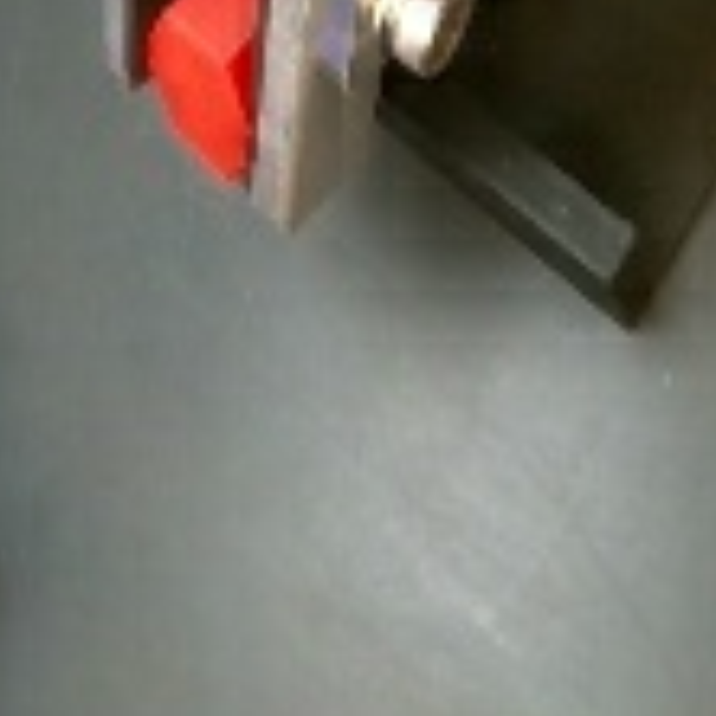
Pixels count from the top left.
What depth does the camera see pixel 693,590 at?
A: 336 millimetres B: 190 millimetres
B
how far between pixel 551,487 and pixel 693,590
27 millimetres.
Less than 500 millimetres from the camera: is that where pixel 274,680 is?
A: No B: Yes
B
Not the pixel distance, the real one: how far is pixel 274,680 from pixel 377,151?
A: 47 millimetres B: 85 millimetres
B
